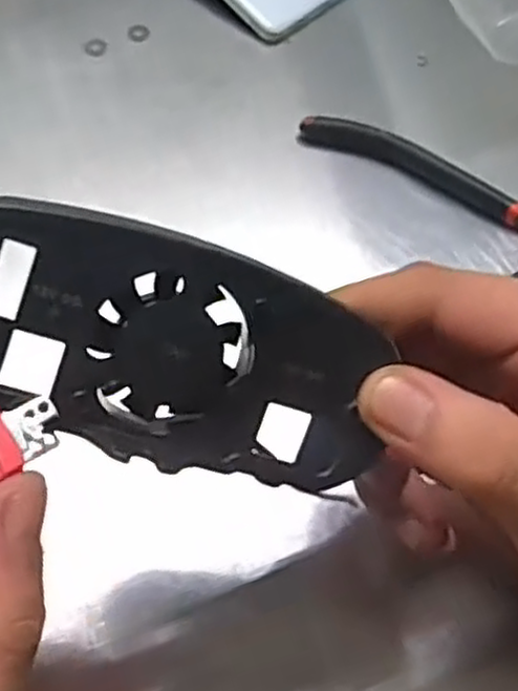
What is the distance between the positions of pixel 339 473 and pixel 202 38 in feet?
0.917

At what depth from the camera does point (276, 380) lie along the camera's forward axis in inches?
7.13

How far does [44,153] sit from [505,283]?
22.7cm

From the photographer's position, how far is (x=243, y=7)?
0.386m

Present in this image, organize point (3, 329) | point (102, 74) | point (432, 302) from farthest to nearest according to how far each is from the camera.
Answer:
point (102, 74)
point (432, 302)
point (3, 329)

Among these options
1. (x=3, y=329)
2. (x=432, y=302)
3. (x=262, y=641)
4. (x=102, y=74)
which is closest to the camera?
(x=3, y=329)

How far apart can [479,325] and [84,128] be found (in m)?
0.231

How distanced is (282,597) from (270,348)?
18.8cm

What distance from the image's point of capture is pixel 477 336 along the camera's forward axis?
0.642 feet

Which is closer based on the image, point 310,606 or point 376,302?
point 376,302

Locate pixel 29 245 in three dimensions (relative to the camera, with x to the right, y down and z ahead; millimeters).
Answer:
(-48, -21, 158)

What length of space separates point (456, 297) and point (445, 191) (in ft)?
0.522

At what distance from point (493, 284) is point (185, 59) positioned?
241mm

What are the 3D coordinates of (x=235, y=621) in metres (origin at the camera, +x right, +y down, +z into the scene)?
(-0.010, 0.113, 0.327)

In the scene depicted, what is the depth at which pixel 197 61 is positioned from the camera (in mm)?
383

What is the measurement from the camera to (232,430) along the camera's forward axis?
182 mm

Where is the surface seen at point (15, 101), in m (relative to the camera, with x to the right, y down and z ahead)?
(-0.118, -0.118, 0.361)

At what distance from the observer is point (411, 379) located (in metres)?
0.180

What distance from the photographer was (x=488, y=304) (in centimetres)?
19.7

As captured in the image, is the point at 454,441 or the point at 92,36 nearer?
the point at 454,441

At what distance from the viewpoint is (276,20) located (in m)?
0.390

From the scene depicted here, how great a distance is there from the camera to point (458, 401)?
0.178 meters
